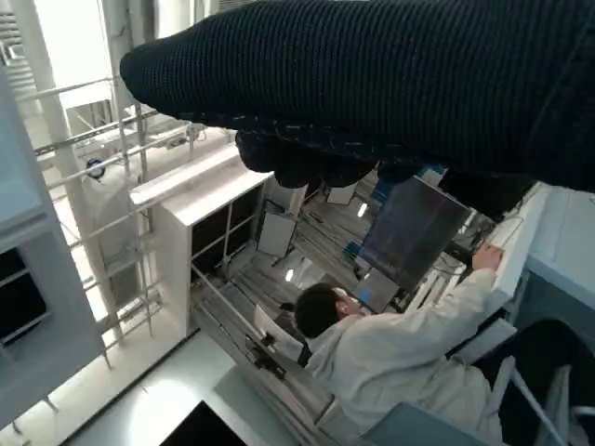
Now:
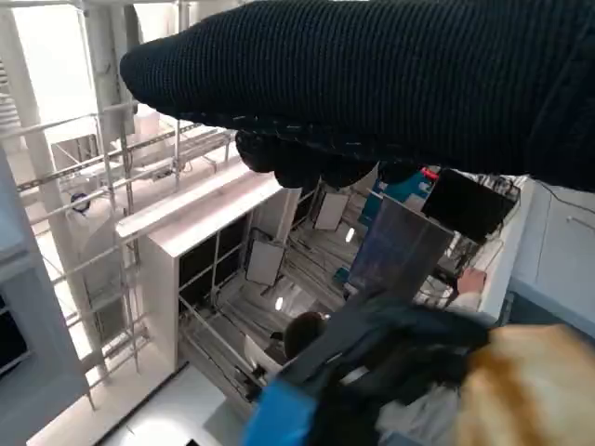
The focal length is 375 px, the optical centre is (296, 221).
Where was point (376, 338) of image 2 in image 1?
moved
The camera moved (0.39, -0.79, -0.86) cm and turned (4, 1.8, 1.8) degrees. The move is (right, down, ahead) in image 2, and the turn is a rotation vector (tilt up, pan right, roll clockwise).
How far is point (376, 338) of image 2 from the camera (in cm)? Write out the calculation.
Match in image 1: it moved, so can't triangulate
Depth ≈ 18.1 cm
